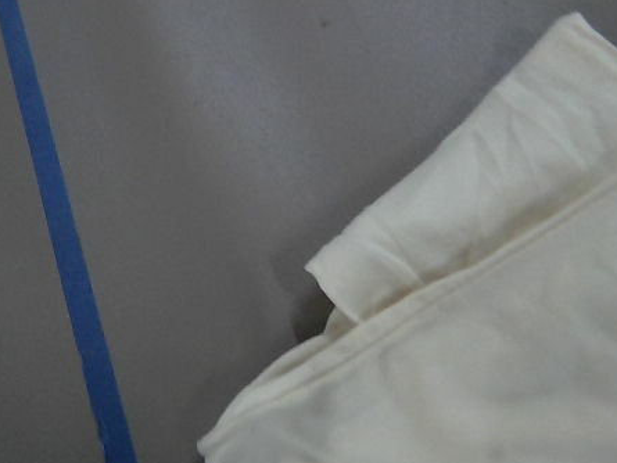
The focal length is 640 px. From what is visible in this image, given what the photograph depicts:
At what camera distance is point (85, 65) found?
0.254 meters

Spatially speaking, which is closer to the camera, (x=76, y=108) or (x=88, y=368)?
(x=88, y=368)

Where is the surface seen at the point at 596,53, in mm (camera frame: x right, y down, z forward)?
(102, -63, 232)

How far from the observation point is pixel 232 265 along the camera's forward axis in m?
0.228

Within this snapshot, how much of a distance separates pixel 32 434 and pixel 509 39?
0.224 m

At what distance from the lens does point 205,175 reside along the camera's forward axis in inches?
9.38

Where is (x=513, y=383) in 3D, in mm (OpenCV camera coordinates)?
(65, 48, 208)

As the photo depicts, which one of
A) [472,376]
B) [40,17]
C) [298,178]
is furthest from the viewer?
[40,17]

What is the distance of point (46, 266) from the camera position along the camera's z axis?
0.229 m

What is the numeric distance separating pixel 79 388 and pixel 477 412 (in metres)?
0.131

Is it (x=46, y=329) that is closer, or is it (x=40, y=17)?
(x=46, y=329)

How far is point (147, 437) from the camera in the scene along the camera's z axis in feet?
0.690

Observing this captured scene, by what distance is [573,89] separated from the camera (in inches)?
9.16

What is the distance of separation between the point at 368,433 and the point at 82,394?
3.77 inches

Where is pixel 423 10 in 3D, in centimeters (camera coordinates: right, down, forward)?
(4.6, -8.8, 25.7)

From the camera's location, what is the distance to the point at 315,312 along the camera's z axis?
0.729 feet

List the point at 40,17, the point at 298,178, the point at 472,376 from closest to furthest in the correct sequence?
the point at 472,376 < the point at 298,178 < the point at 40,17

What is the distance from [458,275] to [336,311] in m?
0.041

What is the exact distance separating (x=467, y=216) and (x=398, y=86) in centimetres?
5.9

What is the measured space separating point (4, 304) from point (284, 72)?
13.4 cm

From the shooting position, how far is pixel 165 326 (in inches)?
8.71

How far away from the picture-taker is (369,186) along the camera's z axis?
0.774 feet

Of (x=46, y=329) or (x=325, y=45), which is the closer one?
(x=46, y=329)
